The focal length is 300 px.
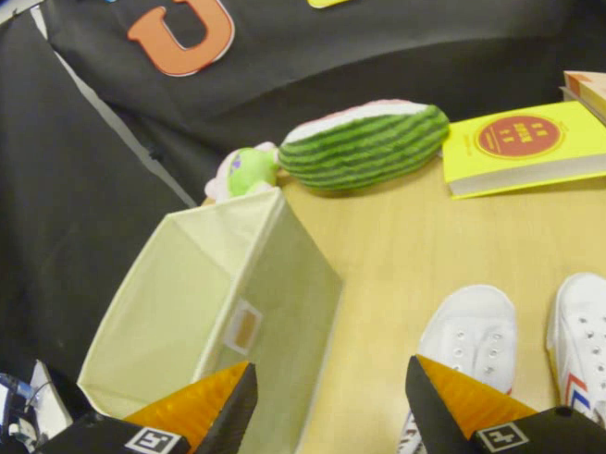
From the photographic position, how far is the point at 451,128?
0.459 meters

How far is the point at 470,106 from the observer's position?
53.5 centimetres

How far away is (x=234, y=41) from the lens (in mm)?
553

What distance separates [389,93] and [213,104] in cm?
44.9

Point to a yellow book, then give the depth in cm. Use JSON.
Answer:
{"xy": [527, 146], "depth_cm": 31.8}

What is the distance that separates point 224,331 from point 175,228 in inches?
8.11

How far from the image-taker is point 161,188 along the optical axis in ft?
3.099

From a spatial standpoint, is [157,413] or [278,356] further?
[278,356]

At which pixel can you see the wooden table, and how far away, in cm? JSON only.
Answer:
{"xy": [467, 234], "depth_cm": 34.0}

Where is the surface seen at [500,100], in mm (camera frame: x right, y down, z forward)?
(425, -337, 494)

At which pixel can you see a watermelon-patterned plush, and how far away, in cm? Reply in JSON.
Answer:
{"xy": [366, 143], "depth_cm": 40.4}

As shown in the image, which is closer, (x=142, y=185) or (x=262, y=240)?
(x=262, y=240)

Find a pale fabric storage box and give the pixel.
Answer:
(217, 317)

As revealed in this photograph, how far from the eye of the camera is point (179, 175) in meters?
0.949

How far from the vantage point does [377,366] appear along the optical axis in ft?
0.854

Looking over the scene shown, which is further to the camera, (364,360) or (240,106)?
(240,106)

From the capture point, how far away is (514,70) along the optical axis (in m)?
0.423

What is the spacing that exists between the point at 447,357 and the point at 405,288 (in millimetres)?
114

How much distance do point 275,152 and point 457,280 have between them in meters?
0.415

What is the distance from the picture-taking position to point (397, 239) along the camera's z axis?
38.5cm

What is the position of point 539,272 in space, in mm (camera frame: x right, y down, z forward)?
(263, 53, 250)
